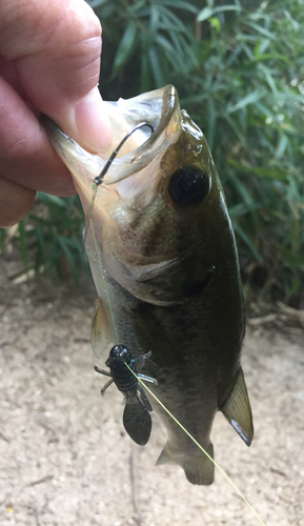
Operator: What distance is the fish located at (167, 268) from the camera at?
Robot: 21 centimeters
Operator: How far from the camera would you say the fishing lure located at (130, 390) is?
Robot: 19 centimeters
Operator: Can you estimate how far the spot at (29, 84) is from the spot at (160, 231)?
Robot: 8 centimeters
Operator: I'd like the distance from the camera to the spot at (183, 180).
Robot: 20 centimeters
Operator: the camera and the spot at (66, 5) less than 41 centimeters apart? Write 1 for yes and 0 for no.
Robot: 1
Operator: How far back from the lens is the spot at (29, 84)?
Robot: 22 centimeters
Operator: How far away does the spot at (160, 231) sit from the point where this was shot?
Robot: 21 centimeters
